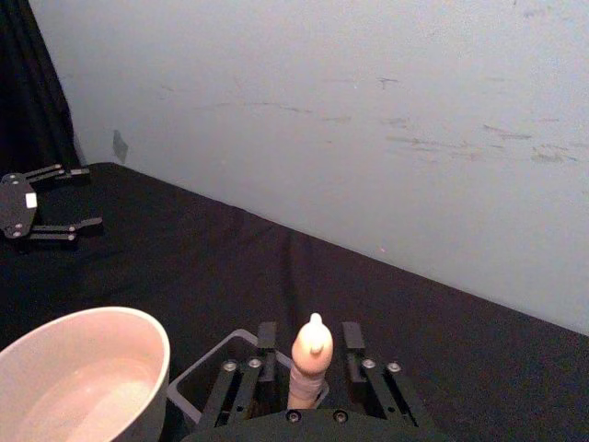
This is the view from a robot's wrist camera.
Operator: Is point (229, 216) less than 0.94 m away from where the picture was taken?
Robot: yes
Operator: For this image, is the stirring spoon at (310, 363) less than 0.06 m away from the camera?
Robot: no
Operator: Let me know the depth of point (223, 124).
Robot: 0.558 m
Operator: Give an estimate of the distance between point (223, 124) and the stirring spoon at (310, 363).
Robot: 0.473 m
Operator: Camera-to-point (306, 222) range?
Robot: 0.531 m
Operator: Could you tell me how far apart point (94, 182) and point (229, 216) really are?
Robot: 0.351 m
Operator: How do point (271, 28) and point (420, 27) compare, which is closer to the camera?
Robot: point (420, 27)
